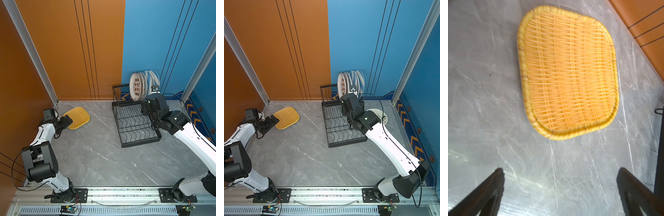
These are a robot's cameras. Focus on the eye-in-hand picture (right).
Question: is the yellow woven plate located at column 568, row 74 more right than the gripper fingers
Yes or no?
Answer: yes

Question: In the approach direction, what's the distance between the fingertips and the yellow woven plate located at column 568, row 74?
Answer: 16.0 centimeters

